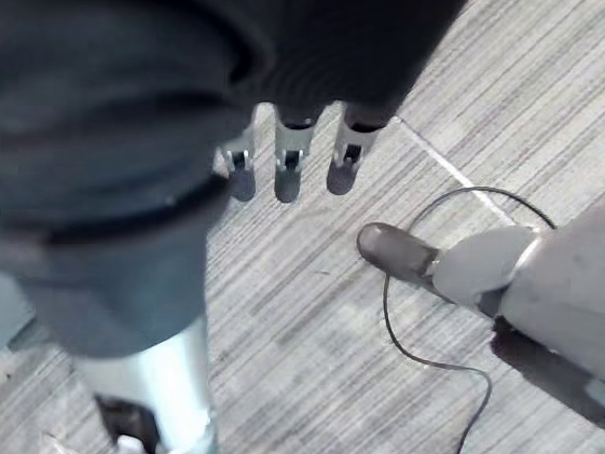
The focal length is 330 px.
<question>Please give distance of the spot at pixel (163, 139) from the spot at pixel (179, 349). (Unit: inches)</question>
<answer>1.5 inches.</answer>
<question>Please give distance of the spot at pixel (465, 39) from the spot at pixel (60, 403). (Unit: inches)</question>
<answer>36.7 inches.</answer>
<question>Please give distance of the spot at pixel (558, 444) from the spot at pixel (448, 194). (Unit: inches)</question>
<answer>16.0 inches.</answer>
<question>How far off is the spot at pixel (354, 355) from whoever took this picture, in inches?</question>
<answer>20.2 inches.</answer>
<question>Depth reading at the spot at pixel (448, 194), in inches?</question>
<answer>20.5 inches.</answer>
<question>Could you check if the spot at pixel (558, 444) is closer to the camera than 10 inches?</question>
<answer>No.</answer>
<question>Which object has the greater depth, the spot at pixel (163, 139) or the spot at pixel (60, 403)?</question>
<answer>The spot at pixel (60, 403).</answer>
